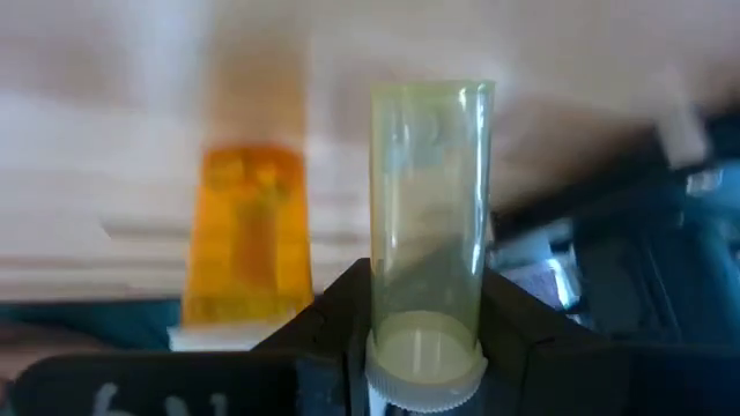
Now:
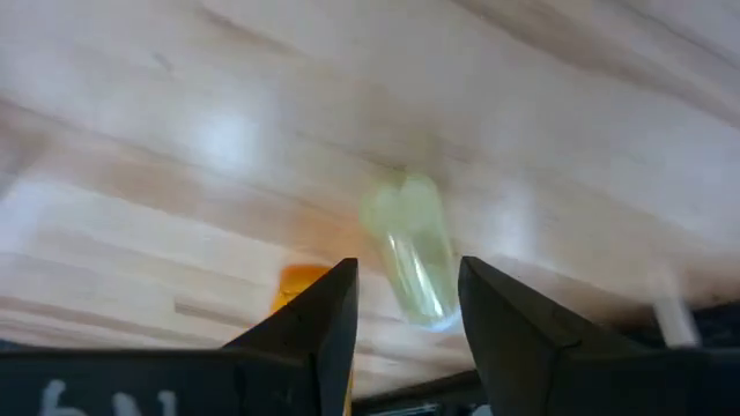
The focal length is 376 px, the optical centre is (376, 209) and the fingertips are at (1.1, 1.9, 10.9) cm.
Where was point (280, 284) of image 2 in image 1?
[202, 172]
